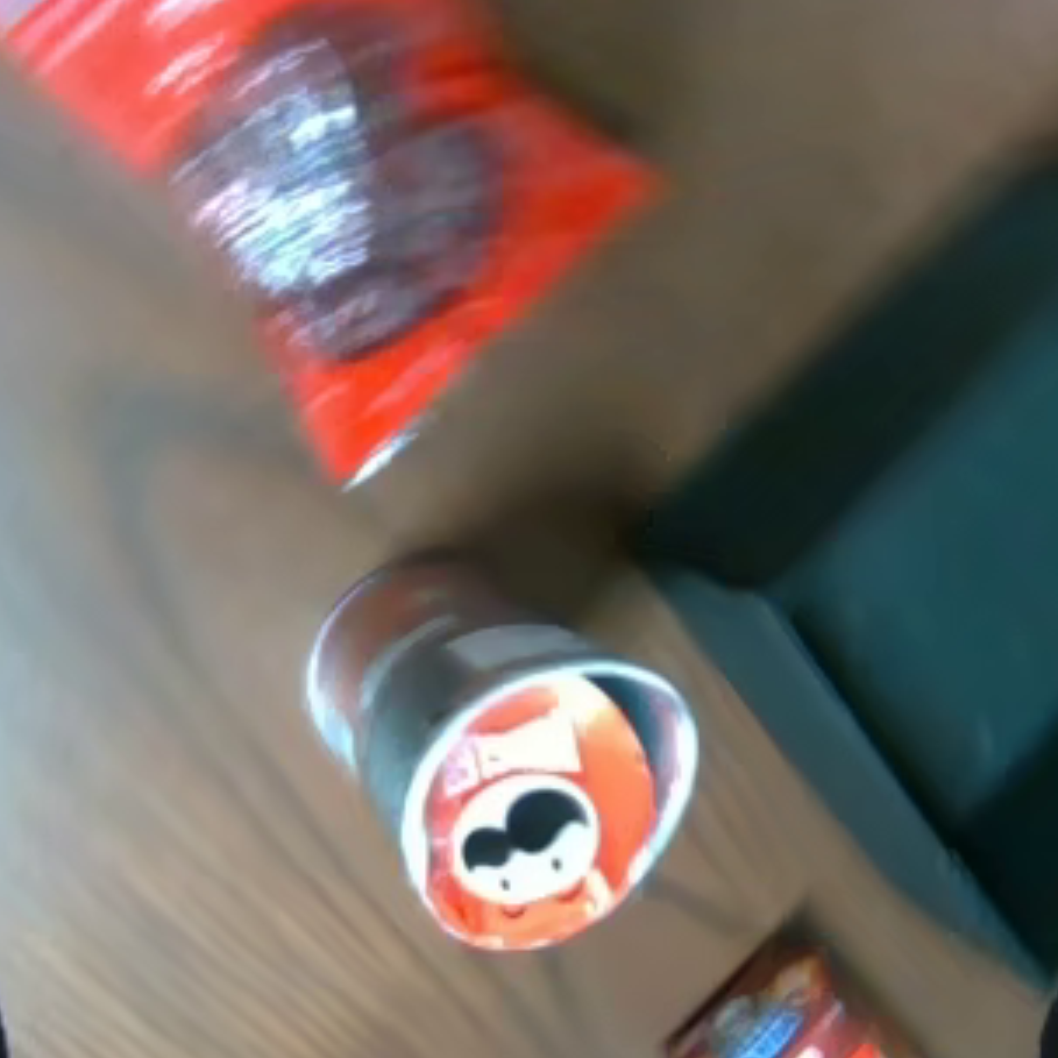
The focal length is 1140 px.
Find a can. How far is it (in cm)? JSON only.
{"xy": [515, 738], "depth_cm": 26.7}
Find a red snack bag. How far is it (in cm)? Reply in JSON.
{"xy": [399, 193], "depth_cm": 27.6}
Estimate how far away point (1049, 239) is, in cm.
32.7
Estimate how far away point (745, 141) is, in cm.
34.2
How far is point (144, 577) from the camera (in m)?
0.306
